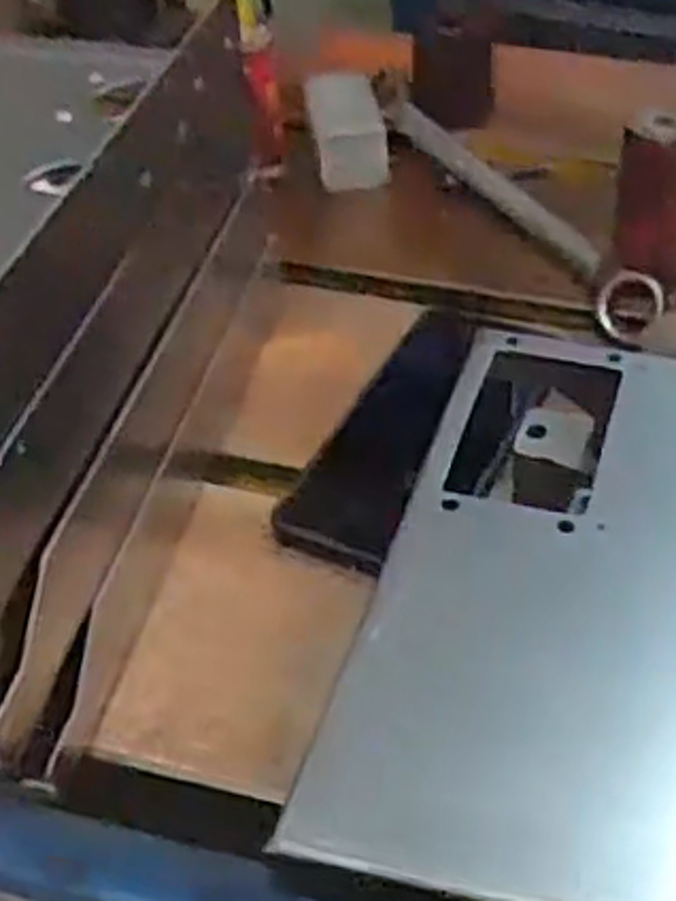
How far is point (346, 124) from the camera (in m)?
0.717
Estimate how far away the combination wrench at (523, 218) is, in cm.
69.0
